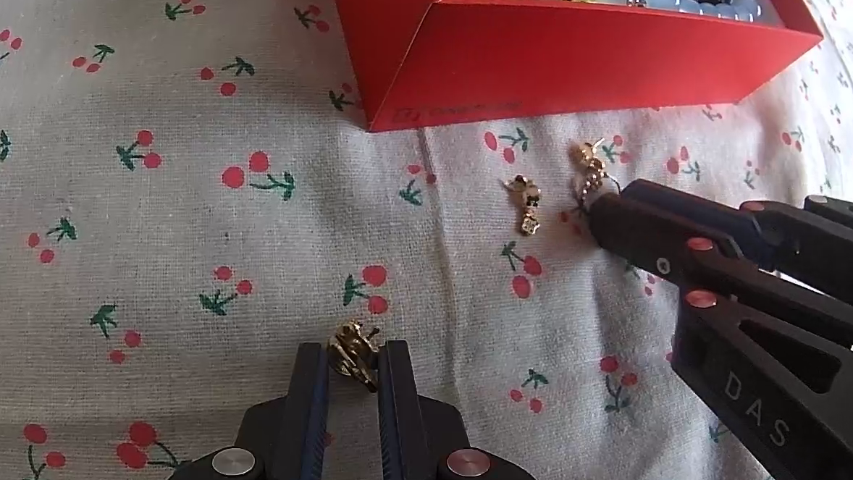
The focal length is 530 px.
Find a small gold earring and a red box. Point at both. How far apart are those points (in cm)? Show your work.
Small gold earring: pixel (530, 193), depth ~ 15.7 cm
Red box: pixel (429, 56), depth ~ 12.1 cm
Offset across the image ~ 4.7 cm
Depth offset = 15.7 - 12.1 = 3.6 cm
Straight-line distance = sqrt(offset across the image**2 + depth offset**2) = sqrt(4.7**2 + 3.6**2) = 5.9 cm
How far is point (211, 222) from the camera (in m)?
0.133
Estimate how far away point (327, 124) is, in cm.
14.8
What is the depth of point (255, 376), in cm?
12.3
